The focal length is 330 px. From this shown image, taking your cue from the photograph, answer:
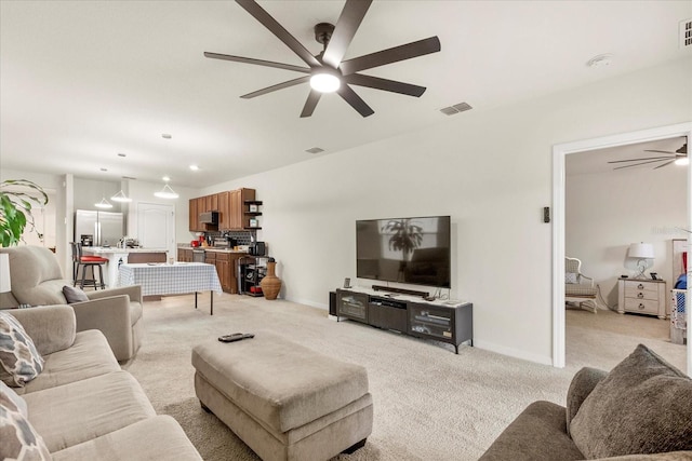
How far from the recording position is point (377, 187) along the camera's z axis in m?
4.90

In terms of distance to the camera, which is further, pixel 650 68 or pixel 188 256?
pixel 188 256

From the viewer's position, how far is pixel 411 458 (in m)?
1.83

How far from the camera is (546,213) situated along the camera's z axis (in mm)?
3271

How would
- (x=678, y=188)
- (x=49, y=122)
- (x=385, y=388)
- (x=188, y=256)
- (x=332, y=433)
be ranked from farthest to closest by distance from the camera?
(x=188, y=256), (x=678, y=188), (x=49, y=122), (x=385, y=388), (x=332, y=433)

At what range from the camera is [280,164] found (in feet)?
21.2

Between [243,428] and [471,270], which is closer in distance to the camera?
[243,428]

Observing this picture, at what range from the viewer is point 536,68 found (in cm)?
279

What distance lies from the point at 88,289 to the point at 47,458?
8672 millimetres

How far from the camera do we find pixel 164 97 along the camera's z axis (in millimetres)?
3416

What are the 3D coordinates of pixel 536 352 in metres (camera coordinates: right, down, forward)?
(1.90, 1.22, 3.32)

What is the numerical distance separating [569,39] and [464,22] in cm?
83

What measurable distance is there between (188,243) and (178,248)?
0.30 m

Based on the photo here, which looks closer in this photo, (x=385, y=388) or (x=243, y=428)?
(x=243, y=428)

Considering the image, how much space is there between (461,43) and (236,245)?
6.99 meters

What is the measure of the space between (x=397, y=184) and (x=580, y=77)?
2.28 meters

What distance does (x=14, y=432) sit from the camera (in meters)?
0.90

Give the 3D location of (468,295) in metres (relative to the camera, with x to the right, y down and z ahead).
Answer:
(1.42, 0.75, 3.86)

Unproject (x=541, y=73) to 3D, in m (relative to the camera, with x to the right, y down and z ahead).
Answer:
(1.68, -1.35, 2.87)

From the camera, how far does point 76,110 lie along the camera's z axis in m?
3.77

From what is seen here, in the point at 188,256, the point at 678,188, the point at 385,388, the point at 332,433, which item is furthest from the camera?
the point at 188,256

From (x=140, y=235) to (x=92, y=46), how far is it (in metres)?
7.13

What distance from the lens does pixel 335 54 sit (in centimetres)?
201
